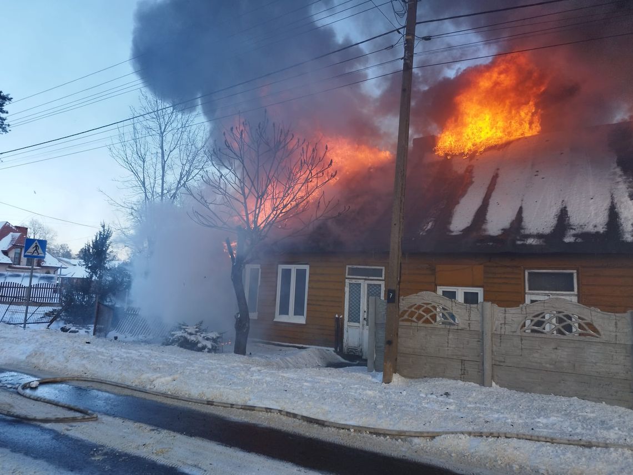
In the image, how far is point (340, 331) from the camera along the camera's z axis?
41.5ft

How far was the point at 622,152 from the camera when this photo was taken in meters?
11.9

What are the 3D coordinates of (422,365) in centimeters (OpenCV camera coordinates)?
(202, 244, 817)

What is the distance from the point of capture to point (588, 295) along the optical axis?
9734 millimetres

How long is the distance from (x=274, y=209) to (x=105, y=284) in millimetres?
9138

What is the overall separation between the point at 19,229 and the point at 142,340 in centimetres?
4295

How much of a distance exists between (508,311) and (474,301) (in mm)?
3705

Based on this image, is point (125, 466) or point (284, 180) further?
point (284, 180)

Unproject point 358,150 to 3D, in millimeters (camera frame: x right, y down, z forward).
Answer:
(1639, -3341, 16469)

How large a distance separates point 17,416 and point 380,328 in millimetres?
6206

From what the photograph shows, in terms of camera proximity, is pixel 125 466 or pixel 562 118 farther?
pixel 562 118

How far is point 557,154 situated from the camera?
1285 cm

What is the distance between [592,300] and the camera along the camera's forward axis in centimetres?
968

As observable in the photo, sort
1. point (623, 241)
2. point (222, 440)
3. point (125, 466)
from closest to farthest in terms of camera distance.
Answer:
point (125, 466), point (222, 440), point (623, 241)

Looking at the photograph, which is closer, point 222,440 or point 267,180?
point 222,440

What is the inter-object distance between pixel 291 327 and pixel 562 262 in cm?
787

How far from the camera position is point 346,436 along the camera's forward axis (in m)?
5.25

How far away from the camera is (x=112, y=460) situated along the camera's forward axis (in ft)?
13.7

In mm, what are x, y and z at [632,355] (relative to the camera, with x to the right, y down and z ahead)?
(4800, 1798, 6492)

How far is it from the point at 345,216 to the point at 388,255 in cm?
232

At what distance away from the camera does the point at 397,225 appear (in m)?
8.12

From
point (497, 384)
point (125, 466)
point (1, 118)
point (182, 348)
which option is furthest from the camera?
point (1, 118)

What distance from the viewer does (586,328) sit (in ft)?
22.4
